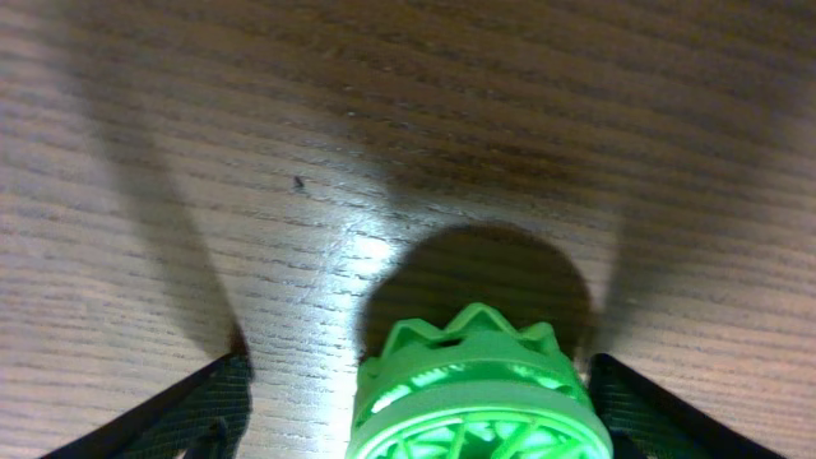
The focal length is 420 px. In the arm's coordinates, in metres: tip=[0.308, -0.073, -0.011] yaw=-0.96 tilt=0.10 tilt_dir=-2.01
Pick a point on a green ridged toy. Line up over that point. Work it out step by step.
Green ridged toy: pixel (472, 393)
Going straight down, the gripper lands at: (406, 369)
Gap right in the picture ≈ 0.010 m
Gap up in the picture ≈ 0.023 m, after correcting for the viewing angle (in raw pixels, the point is below the landing spot)
Picture right, in the arm's axes = (cos(yaw), sin(yaw)) = (cos(-0.96), sin(-0.96)) = (0.574, -0.819)
Picture up, in the arm's axes = (-sin(yaw), cos(yaw)) = (0.819, 0.574)
Move = gap right × picture right + gap up × picture up = 0.010 × (0.574, -0.819) + 0.023 × (0.819, 0.574) = (0.025, 0.005) m
Goal = tip + move = (0.308, -0.073) + (0.025, 0.005) = (0.333, -0.068) m
Length of the move = √(0.025² + 0.005²) = 0.025 m
Lined up already (within 0.02 m)? 0.025 ≥ 0.02, so no
